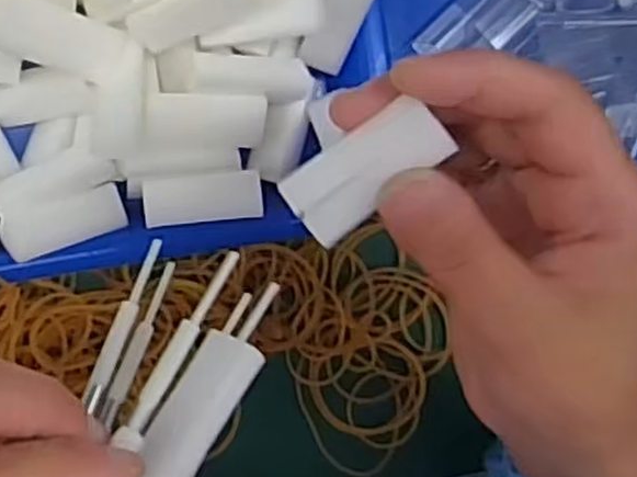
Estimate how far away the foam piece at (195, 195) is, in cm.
32.5
